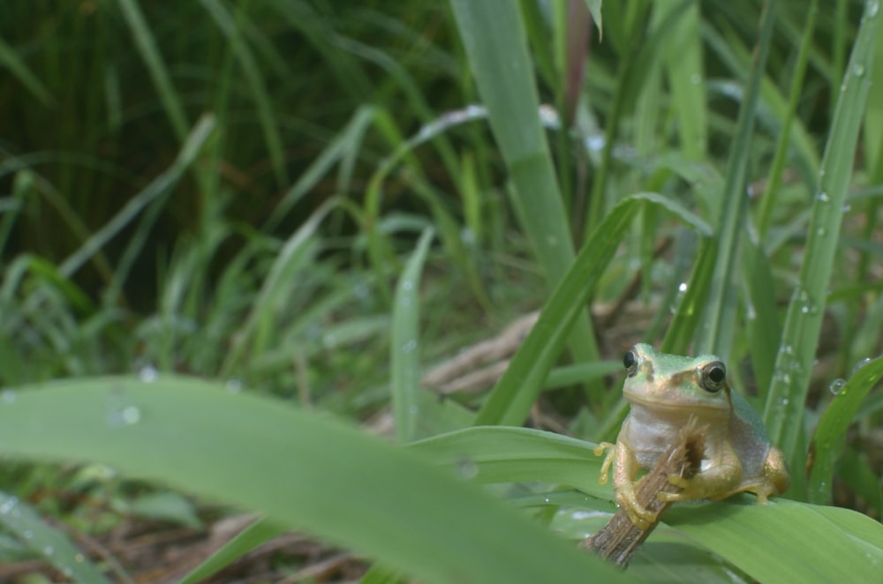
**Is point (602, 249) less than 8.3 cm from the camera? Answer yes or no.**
no

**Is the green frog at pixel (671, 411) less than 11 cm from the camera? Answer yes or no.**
no

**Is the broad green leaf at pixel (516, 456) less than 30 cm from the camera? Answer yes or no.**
yes

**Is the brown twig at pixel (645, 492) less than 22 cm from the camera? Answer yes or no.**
yes

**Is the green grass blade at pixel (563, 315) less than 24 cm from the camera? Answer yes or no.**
yes

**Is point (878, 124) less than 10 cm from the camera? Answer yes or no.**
no

